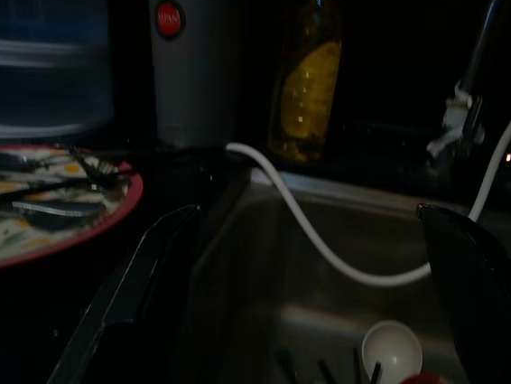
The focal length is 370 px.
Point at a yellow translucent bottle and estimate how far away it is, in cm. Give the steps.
Pixel: (311, 53)
Opposite edges: (283, 51), (338, 61)
Span in the image = √((338 - 283)² + (61 - 51)²) = 56 px
Physical span ≈ 7.7 cm
Distance = focal length · physical span / span in the image = 370 · 7.7 / 56 = 50.9 cm
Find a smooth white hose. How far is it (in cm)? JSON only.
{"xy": [412, 276], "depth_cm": 45.9}
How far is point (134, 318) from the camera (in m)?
0.06
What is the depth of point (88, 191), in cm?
32.2
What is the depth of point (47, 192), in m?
0.31
